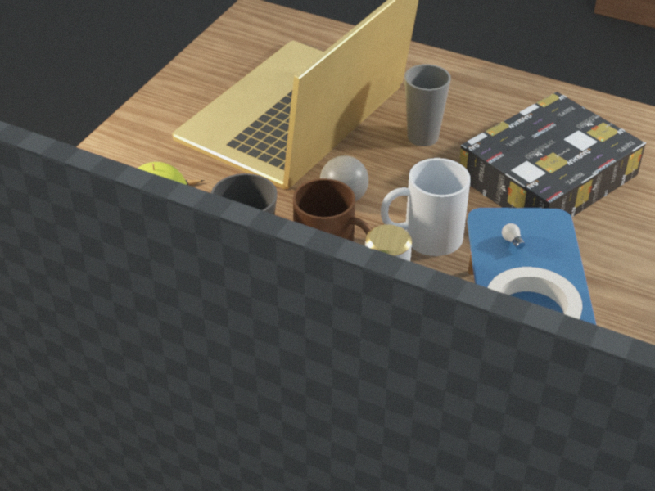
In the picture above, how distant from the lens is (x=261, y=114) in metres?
1.648

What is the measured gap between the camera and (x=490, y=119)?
1.664 m

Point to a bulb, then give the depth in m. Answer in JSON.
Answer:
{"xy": [512, 236], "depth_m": 1.309}

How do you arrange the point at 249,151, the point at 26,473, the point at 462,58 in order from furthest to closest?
the point at 462,58
the point at 249,151
the point at 26,473

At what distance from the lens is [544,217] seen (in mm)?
1359

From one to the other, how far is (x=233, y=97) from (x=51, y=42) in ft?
4.797

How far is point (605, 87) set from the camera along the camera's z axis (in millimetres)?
2829

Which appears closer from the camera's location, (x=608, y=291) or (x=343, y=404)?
(x=343, y=404)

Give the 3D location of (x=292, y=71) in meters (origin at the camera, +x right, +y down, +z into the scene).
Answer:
(-0.055, -0.275, 1.734)

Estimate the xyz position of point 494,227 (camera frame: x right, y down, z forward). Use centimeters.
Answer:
(20.4, -2.2, 134.4)

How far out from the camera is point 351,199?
138.4cm

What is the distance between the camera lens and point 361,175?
1.478 metres

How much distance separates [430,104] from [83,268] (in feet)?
2.518

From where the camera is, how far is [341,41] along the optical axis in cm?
145.3

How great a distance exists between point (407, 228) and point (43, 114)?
155.1 cm

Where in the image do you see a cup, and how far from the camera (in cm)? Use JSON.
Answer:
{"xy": [425, 102], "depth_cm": 155.1}

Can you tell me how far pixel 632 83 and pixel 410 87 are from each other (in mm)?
1474

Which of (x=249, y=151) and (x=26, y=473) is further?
(x=249, y=151)

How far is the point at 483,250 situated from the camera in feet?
4.312
